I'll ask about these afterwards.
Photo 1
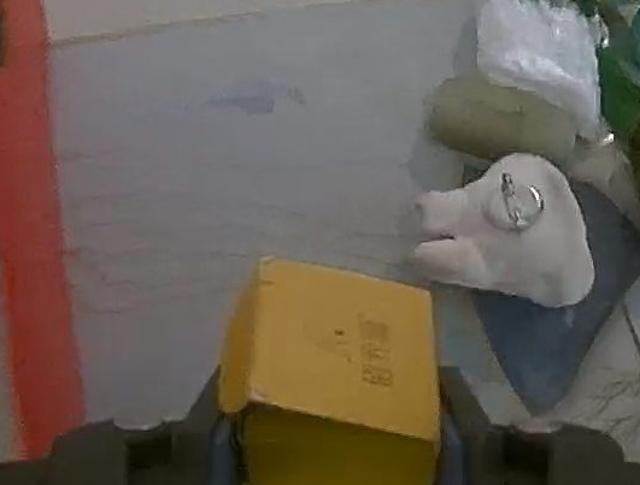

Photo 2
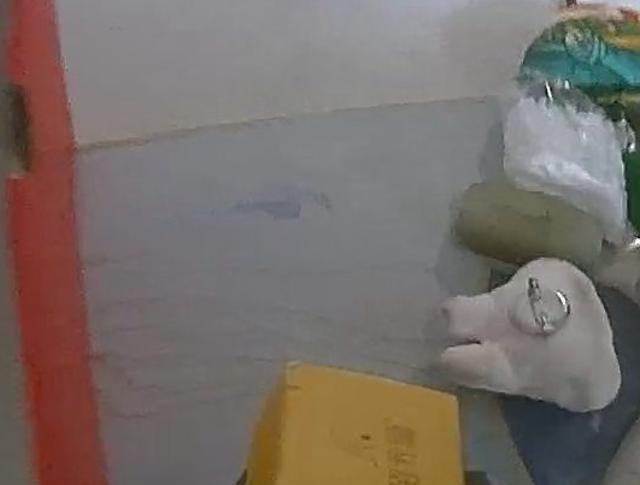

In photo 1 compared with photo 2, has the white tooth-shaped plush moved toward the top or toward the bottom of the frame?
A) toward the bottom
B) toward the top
B
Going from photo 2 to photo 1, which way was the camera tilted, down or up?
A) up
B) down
B
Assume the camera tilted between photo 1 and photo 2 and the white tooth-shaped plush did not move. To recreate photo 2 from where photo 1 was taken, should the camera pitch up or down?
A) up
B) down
A
